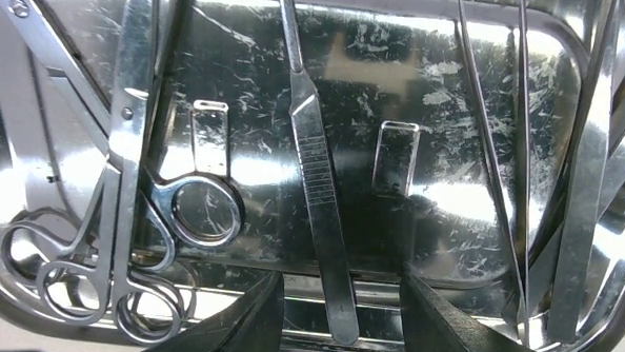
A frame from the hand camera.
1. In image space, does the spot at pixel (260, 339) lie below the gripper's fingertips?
yes
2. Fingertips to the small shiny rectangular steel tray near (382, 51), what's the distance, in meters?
0.078 meters
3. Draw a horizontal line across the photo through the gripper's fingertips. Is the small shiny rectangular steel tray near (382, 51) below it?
no
